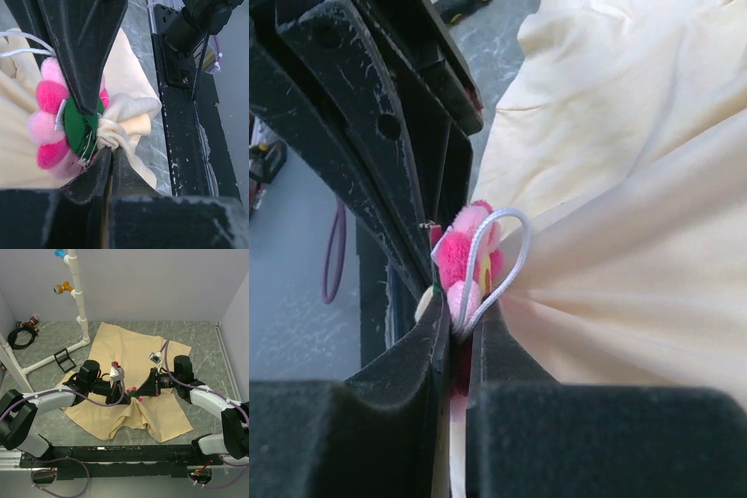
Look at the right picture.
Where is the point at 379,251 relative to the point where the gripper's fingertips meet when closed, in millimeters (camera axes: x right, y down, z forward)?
(-120, -15, 340)

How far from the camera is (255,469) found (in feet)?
0.095

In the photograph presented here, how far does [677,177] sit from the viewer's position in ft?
0.815

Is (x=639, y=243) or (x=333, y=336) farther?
(x=333, y=336)

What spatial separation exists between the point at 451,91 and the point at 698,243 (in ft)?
0.528

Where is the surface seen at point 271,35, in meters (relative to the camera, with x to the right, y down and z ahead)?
(-0.067, -0.064, 0.130)

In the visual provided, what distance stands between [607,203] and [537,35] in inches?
8.68

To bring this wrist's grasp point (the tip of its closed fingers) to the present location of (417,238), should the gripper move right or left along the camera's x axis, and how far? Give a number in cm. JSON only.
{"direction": "left", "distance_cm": 2.0}

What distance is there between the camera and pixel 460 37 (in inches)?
20.87

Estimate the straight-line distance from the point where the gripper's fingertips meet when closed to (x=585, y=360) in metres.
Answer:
0.133

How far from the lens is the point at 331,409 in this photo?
0.107 ft

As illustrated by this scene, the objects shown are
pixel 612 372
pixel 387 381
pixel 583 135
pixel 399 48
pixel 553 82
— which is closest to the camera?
pixel 387 381

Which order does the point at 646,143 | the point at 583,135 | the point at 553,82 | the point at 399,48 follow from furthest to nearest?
1. the point at 553,82
2. the point at 583,135
3. the point at 646,143
4. the point at 399,48

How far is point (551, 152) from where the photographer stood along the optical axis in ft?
1.177

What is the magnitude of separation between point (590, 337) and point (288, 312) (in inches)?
19.20

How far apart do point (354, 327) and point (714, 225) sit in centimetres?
36.8

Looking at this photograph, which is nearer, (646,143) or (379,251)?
(646,143)

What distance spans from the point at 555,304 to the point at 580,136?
0.459ft

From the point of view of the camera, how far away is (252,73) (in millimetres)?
131

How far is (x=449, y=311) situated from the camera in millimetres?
122

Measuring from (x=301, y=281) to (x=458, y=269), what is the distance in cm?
54.7

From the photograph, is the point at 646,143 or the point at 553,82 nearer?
the point at 646,143

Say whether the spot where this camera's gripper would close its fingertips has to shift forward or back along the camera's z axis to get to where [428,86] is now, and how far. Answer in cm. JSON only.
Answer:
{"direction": "forward", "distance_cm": 2.2}

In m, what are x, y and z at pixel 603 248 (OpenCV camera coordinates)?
(0.062, 0.000, 0.269)

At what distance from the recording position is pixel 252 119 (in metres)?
1.170

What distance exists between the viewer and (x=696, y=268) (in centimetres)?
25.0

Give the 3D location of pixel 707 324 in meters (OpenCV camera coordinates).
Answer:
(0.110, 0.039, 0.238)
